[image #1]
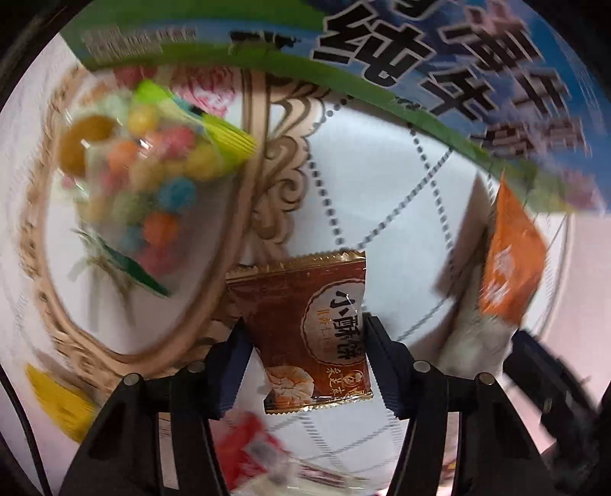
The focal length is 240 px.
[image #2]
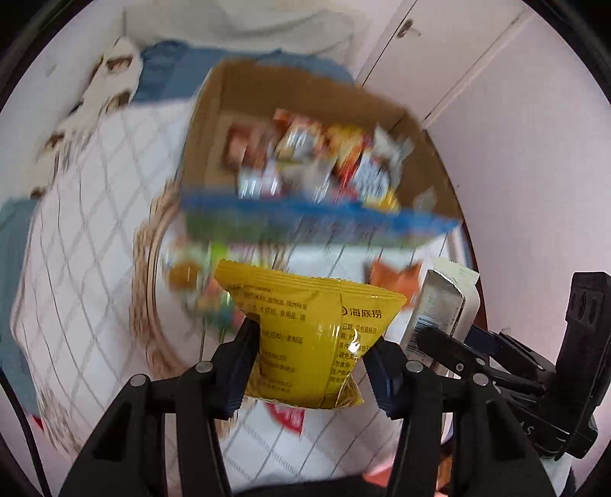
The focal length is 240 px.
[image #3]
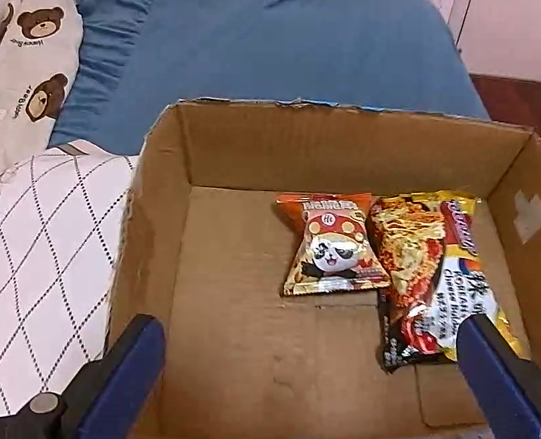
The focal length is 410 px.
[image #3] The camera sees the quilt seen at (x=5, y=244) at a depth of 37.6 cm.
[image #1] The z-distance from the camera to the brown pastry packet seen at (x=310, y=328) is 9.6 cm.
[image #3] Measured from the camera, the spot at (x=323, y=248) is 32.3 cm away.
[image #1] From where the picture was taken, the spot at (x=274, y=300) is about 9.1 cm away.
